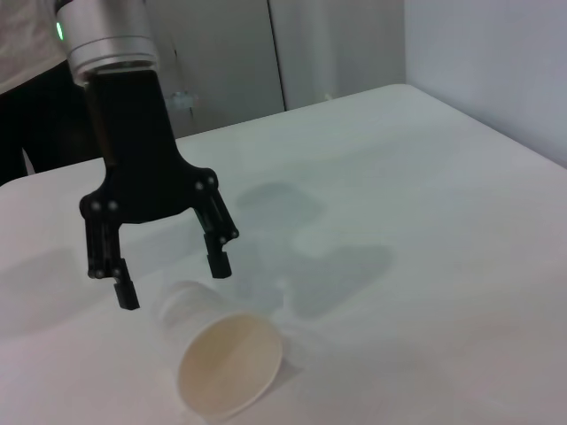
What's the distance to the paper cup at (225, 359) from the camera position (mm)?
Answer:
About 403 mm from the camera.
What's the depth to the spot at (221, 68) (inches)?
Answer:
Approximately 49.7 in.
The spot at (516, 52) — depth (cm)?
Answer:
Around 63.1 cm.
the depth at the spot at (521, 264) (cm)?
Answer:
Maybe 45.7 cm.
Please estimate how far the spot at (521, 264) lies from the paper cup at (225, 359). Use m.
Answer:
About 0.258 m, straight-line.
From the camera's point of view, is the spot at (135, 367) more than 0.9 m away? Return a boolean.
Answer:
False
